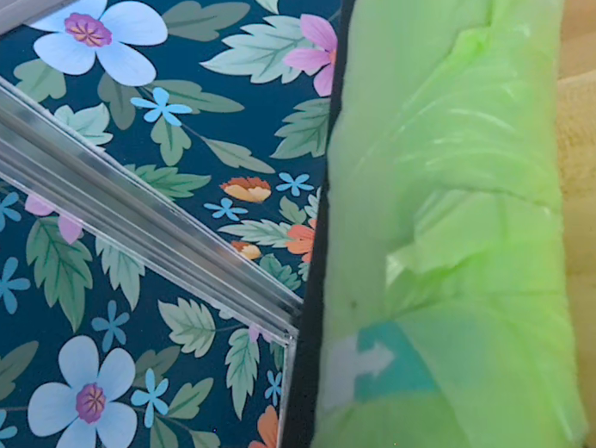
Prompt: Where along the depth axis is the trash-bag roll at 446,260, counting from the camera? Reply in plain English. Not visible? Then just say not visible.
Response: The z-distance from the camera to the trash-bag roll at 446,260 is 9.0 cm.

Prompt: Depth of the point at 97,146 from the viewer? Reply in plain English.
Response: The camera depth at the point at 97,146 is 45.7 cm.

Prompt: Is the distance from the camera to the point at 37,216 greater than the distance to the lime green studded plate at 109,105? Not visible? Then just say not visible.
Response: not visible

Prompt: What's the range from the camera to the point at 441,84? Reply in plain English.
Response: The distance from the camera to the point at 441,84 is 10.5 cm.

